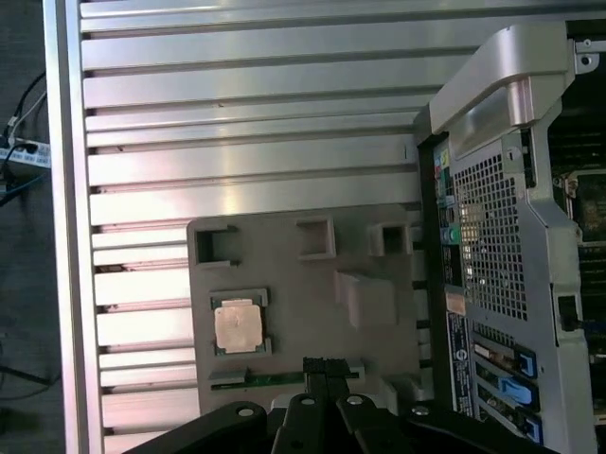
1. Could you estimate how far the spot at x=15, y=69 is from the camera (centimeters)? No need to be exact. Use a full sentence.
Measured from the camera, the spot at x=15, y=69 is 121 centimeters away.
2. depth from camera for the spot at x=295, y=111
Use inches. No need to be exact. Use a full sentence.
In camera coordinates, the spot at x=295, y=111 has a depth of 15 inches.
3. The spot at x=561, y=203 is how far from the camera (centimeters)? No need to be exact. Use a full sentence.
From the lens, the spot at x=561, y=203 is about 36 centimeters away.
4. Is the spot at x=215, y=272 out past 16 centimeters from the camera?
yes
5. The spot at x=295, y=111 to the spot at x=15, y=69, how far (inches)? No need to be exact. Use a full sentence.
The spot at x=295, y=111 and the spot at x=15, y=69 are 52 inches apart.
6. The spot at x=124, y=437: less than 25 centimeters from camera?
no
